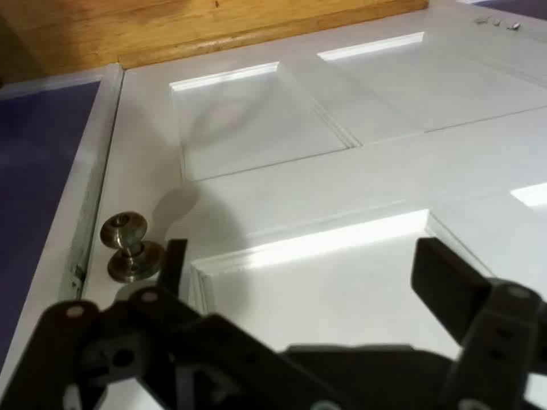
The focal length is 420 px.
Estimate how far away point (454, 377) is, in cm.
7.6
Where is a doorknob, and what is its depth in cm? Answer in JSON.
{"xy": [134, 265], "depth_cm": 46.4}
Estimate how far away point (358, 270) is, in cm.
43.9
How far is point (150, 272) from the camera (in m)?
0.463
